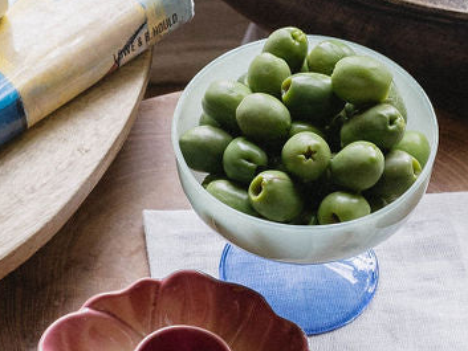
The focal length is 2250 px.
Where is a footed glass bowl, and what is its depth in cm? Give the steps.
Location: (302, 250)
Edges: (256, 41), (333, 330)
Apparent size = √((333 - 256)² + (330 - 41)²) = 299 px
Real size ≈ 13.2 cm
Depth = focal length · real size / apparent size = 2250 · 13.2 / 299 = 99.3 cm
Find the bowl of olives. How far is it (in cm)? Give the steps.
Location: (302, 162)
Edges: (291, 27), (320, 329)
Apparent size = √((320 - 291)² + (329 - 27)²) = 303 px
Real size ≈ 12.5 cm
Depth = focal length · real size / apparent size = 2250 · 12.5 / 303 = 92.8 cm
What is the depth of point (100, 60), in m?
1.03
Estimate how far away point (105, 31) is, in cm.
103.4
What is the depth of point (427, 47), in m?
1.06
